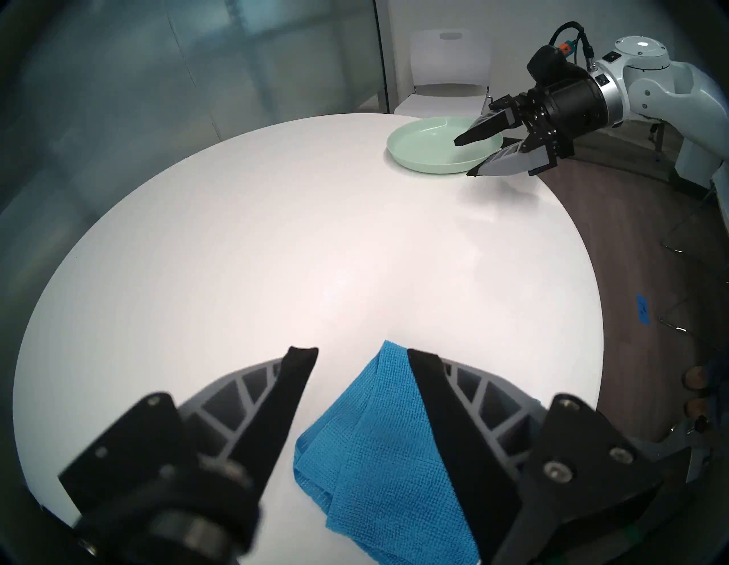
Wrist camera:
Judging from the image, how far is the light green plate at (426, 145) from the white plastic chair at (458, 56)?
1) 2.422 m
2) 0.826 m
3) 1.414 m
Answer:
3
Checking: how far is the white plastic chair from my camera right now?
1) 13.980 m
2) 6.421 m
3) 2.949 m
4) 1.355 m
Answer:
4
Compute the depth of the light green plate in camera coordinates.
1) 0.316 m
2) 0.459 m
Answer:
2
